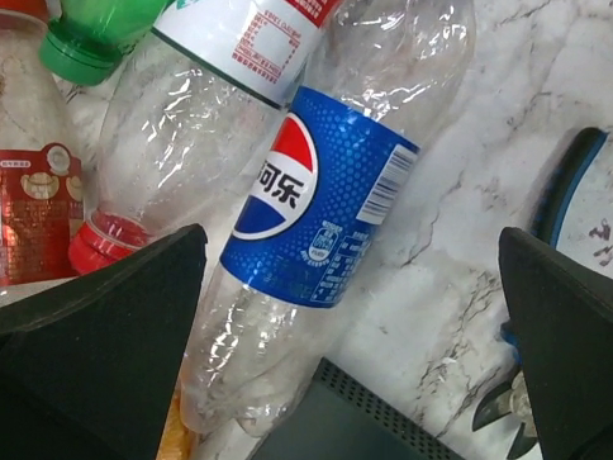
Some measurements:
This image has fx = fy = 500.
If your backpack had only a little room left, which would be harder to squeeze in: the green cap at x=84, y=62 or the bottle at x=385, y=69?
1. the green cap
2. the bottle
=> 2
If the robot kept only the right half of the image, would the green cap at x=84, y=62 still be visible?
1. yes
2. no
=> 2
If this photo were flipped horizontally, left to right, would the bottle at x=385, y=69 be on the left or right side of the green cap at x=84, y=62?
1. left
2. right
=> 1
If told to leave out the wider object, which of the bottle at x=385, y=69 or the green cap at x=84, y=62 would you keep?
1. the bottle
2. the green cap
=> 2
